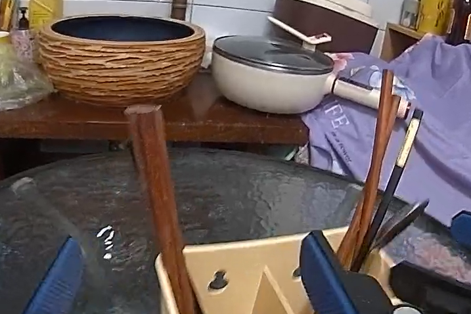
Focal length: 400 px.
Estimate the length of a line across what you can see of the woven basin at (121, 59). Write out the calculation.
Actual size ≈ 36.7 cm
Opposite edges: (35, 60), (201, 60)
Size in the image = 201 − 35 = 166 px
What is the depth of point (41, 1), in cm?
100.5
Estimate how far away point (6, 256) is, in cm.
40.9
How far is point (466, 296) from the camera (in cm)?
11.9
